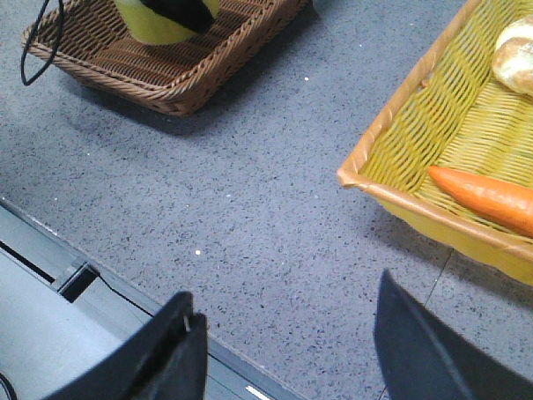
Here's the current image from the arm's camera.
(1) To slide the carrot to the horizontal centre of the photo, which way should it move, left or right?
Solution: Left.
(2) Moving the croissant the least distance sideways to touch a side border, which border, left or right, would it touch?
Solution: Right.
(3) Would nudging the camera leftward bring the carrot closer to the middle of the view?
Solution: No.
